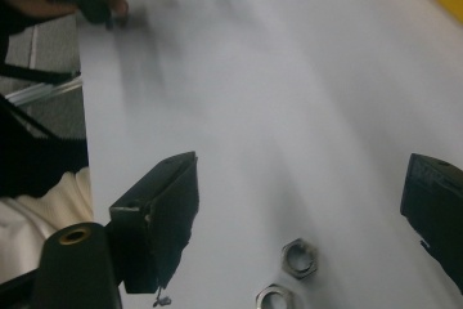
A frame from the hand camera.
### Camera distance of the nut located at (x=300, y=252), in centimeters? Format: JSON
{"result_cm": 16.4}

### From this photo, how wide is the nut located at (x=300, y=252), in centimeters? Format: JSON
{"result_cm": 1.9}

